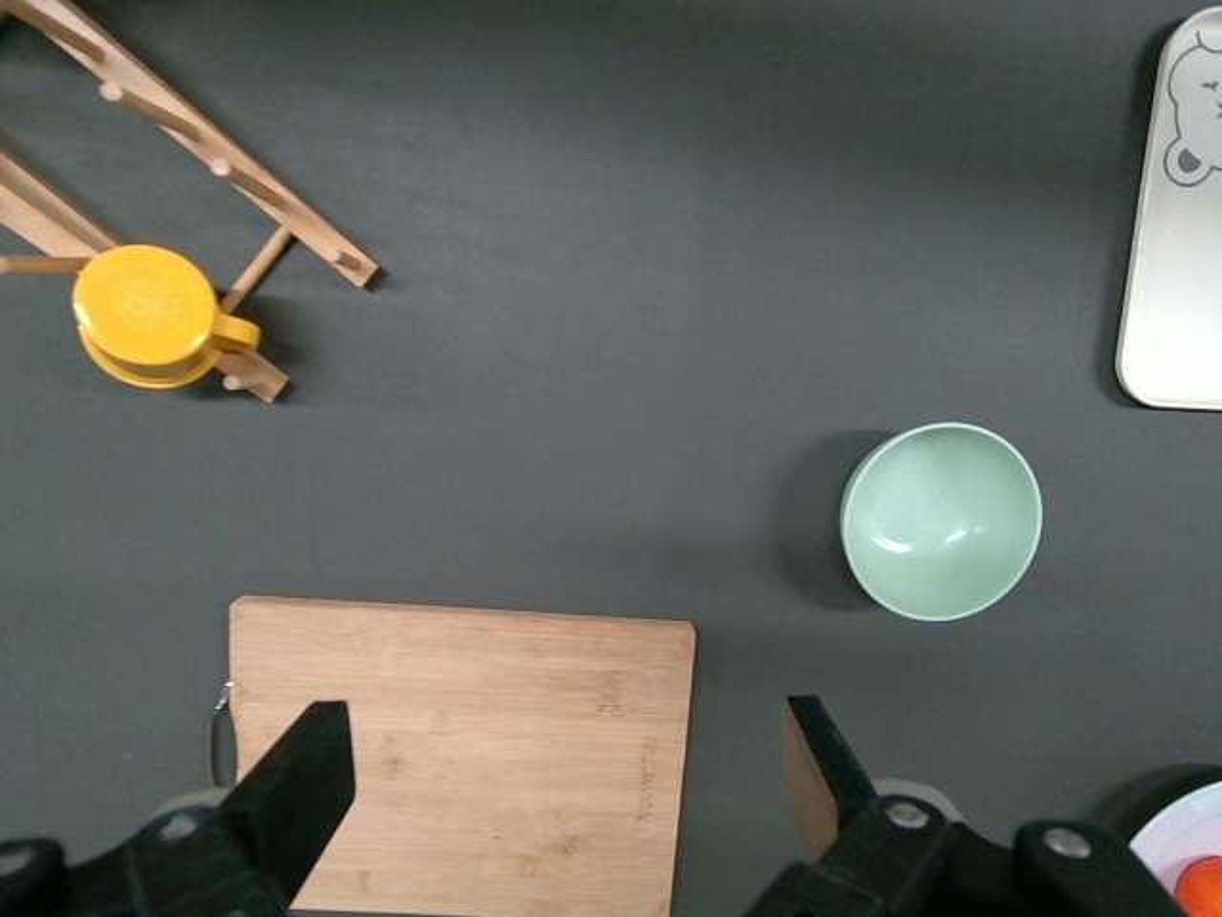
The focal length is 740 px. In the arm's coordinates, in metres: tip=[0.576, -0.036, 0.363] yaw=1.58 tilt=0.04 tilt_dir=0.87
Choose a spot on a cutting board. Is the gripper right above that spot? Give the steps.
Cutting board: at (520, 736)
Where the gripper would land: (588, 495)
Gap right in the picture ≈ -0.054 m
Gap up in the picture ≈ -0.177 m
Picture right, in the arm's axes = (cos(yaw), sin(yaw)) = (cos(1.58), sin(1.58)) = (-0.009, 1.000)
Picture up, in the arm's axes = (-sin(yaw), cos(yaw)) = (-1.000, -0.009)
Move = gap right * picture right + gap up * picture up = -0.054 * (-0.009, 1.000) + (-0.177) * (-1.000, -0.009) = (0.177, -0.052) m
Target = tip + move = (0.576, -0.036) + (0.177, -0.052) = (0.753, -0.088) m
Distance to move = sqrt(0.177^2 + (-0.052)^2) = 0.184 m
Lined up (within 0.02 m)? 0.184 >= 0.02, so no
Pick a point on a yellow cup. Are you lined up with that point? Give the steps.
Yellow cup: at (155, 329)
Where the gripper would land: (588, 495)
Gap right in the picture ≈ -0.236 m
Gap up in the picture ≈ 0.113 m
Picture right, in the arm's axes = (cos(yaw), sin(yaw)) = (cos(1.58), sin(1.58)) = (-0.009, 1.000)
Picture up, in the arm's axes = (-sin(yaw), cos(yaw)) = (-1.000, -0.009)
Move = gap right * picture right + gap up * picture up = -0.236 * (-0.009, 1.000) + 0.113 * (-1.000, -0.009) = (-0.111, -0.237) m
Target = tip + move = (0.576, -0.036) + (-0.111, -0.237) = (0.465, -0.273) m
Distance to move = sqrt((-0.111)^2 + (-0.237)^2) = 0.262 m
Lined up (within 0.02 m)? 0.262 >= 0.02, so no
